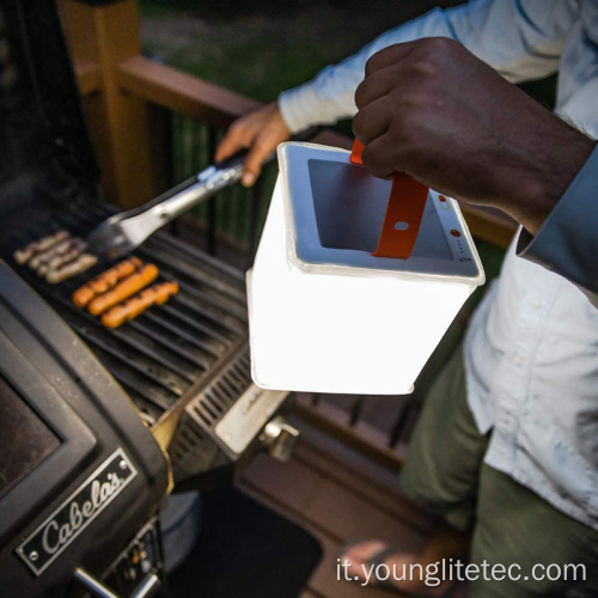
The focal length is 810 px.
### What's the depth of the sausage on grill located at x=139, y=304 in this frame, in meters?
1.034 m.

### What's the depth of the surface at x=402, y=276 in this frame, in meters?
0.683 m.

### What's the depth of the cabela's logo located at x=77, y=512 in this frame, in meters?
0.841 m.

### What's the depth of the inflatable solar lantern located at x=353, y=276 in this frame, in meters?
0.682 m.

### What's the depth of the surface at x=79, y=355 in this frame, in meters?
0.888 m.

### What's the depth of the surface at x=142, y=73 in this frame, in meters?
1.380 m.

